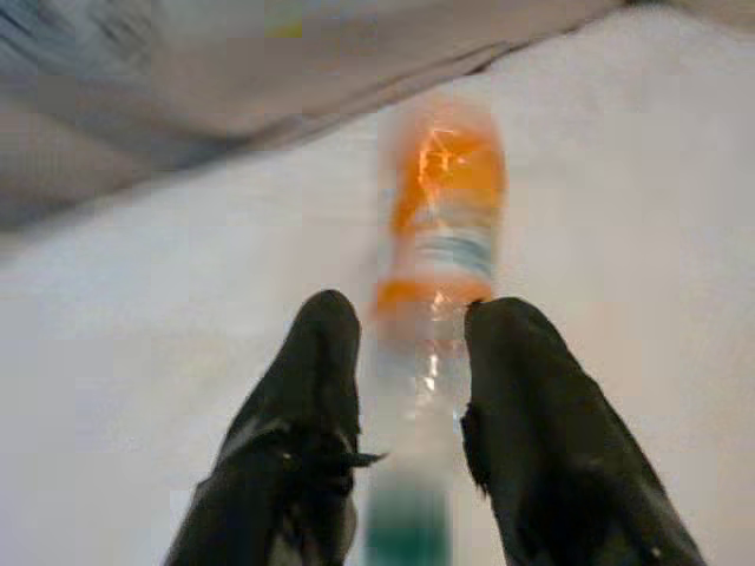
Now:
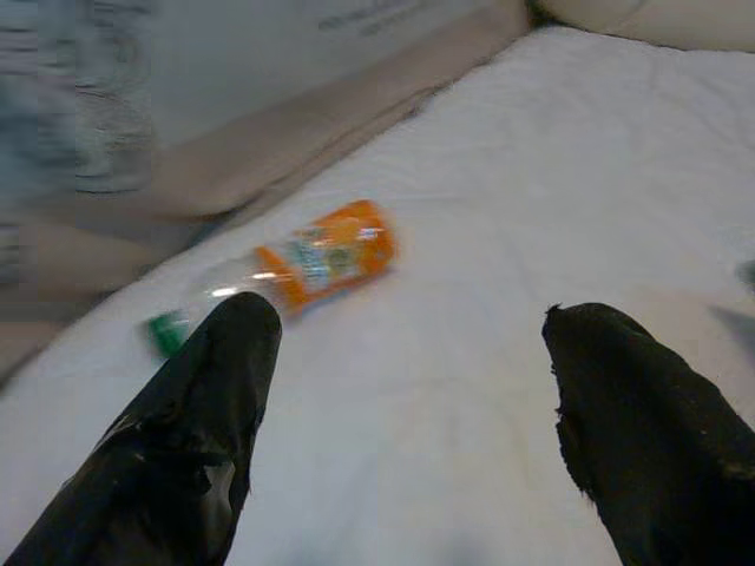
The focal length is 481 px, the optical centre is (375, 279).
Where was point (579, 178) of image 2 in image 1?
[674, 174]
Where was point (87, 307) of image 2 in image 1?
[52, 218]
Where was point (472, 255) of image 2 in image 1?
[531, 240]
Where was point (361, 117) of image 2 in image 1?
[420, 60]
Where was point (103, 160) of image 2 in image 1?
[89, 33]
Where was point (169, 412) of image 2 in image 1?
on the gripper
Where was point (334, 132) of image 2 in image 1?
[386, 71]
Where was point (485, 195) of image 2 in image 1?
[556, 172]
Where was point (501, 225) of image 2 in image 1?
[572, 212]
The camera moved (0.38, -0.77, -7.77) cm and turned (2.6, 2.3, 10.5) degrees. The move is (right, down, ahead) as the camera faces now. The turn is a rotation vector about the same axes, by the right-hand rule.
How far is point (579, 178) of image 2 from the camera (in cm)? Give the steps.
In image 1: (674, 174)
Lens distortion: small
Corrected for the turn = (674, 174) rotated by (-2.6, -2.3, -10.5) degrees = (624, 150)
Shift in x = 624 − 579 = 45 px
Pixels from centre = 624 − 375 = 249 px
Depth = (focal length × move right − pixels from centre × move ahead) ÷ shift = (481 × 0.38 − 249 × (-7.77)) ÷ 45 = (182.78 − (-1934.73)) ÷ 45 = 2117.51 ÷ 45 = 47.1 cm
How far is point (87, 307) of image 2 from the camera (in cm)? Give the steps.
In image 1: (52, 218)
Lens distortion: small
Corrected for the turn = (52, 218) rotated by (-2.6, -2.3, -10.5) degrees = (20, 302)
Shift in x = 20 − 87 = -67 px
Pixels from centre = 20 − 375 = -355 px
Depth = (focal length × move right − pixels from centre × move ahead) ÷ shift = (481 × 0.38 − (-355) × (-7.77)) ÷ (-67) = (182.78 − 2758.35) ÷ (-67) = -2575.57 ÷ (-67) = 38.4 cm
